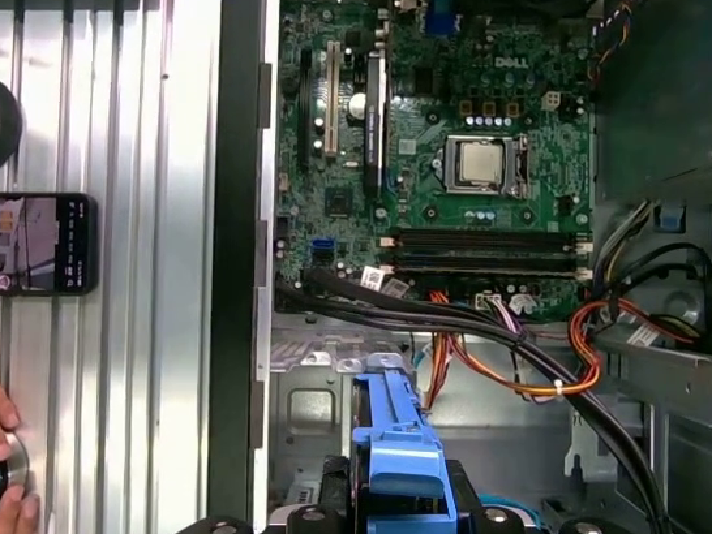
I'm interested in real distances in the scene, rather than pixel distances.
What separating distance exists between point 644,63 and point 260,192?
277 mm

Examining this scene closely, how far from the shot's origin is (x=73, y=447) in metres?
0.404

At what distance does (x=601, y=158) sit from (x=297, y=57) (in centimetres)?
24.9

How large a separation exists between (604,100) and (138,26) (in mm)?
375

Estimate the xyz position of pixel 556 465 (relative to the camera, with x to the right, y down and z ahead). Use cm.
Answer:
(16.0, 15.9, 40.4)

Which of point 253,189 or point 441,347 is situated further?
point 441,347

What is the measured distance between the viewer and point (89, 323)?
408 mm

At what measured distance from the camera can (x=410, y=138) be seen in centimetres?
39.8

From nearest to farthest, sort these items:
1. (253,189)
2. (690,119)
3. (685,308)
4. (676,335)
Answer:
(253,189), (690,119), (676,335), (685,308)

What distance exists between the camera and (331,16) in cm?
40.1

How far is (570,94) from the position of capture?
0.401 m

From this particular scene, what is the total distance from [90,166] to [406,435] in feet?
1.246

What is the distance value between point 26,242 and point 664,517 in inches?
18.32

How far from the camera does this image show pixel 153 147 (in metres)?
0.415

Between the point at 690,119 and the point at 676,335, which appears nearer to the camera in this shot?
the point at 690,119

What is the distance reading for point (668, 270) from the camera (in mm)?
402

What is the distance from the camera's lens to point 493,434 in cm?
40.4

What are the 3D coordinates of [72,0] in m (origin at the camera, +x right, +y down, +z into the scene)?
(-0.229, -0.215, 0.419)

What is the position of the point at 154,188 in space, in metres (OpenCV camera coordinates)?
(-0.161, -0.063, 0.413)

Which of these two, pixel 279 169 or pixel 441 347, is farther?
pixel 279 169

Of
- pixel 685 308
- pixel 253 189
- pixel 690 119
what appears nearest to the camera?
pixel 253 189

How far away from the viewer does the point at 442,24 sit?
39.1 centimetres

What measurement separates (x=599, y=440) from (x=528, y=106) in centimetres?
25.3
